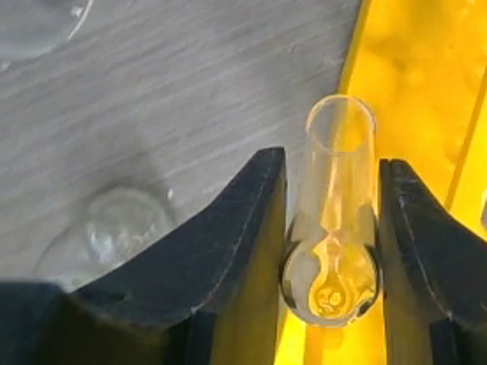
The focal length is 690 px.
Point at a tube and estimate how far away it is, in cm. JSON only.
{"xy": [330, 270], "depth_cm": 11.7}
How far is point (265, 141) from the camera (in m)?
0.310
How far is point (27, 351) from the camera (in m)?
0.036
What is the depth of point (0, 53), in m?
0.234
